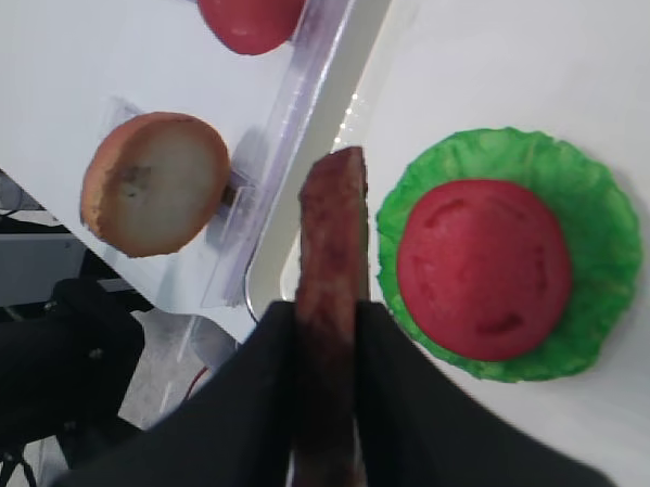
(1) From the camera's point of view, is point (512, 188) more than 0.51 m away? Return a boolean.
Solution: false
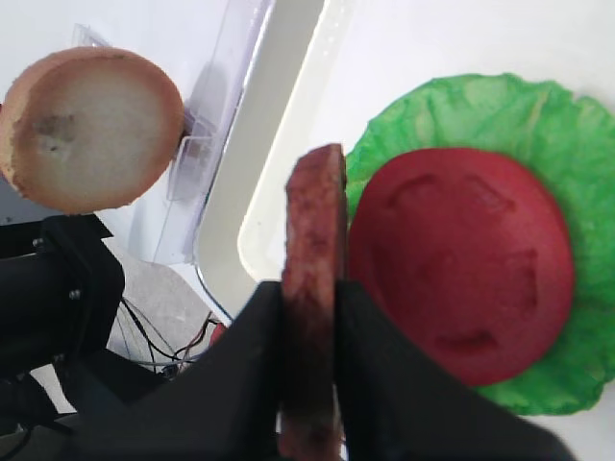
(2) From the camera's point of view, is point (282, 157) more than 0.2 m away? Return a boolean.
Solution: true
